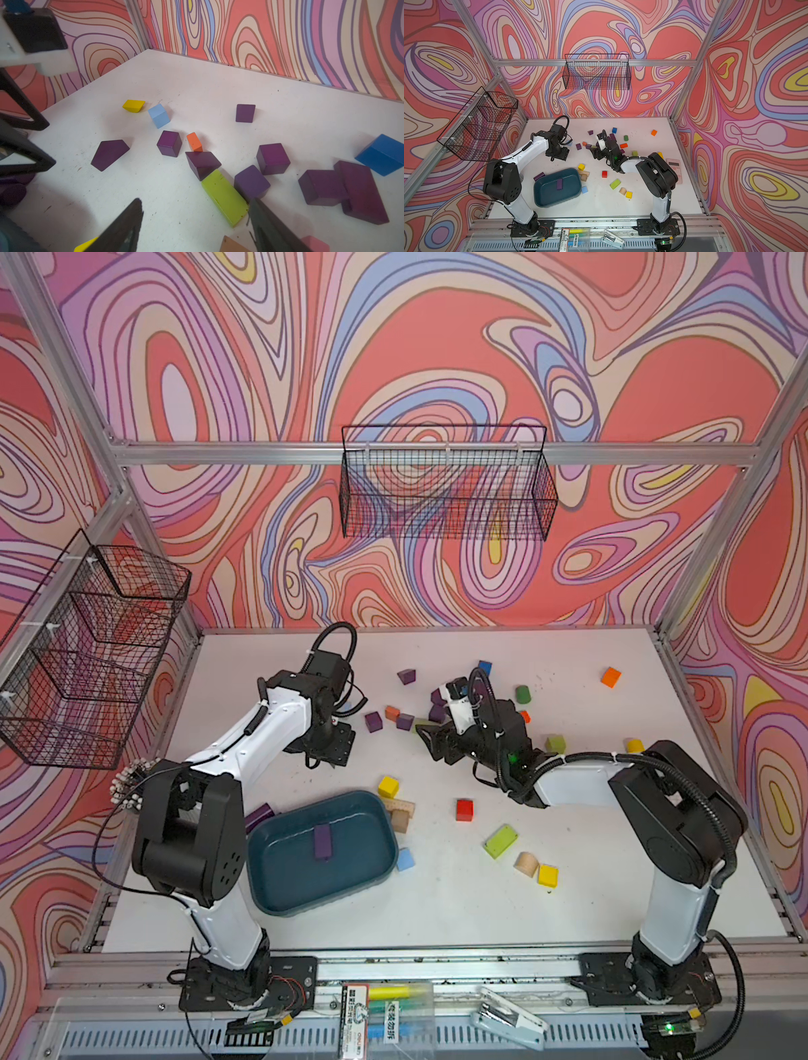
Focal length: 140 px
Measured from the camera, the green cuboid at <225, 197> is 17.8 cm away.
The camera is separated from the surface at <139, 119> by 32.4 cm.
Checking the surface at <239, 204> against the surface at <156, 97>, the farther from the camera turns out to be the surface at <156, 97>.
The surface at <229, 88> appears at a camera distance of 34.4 cm.
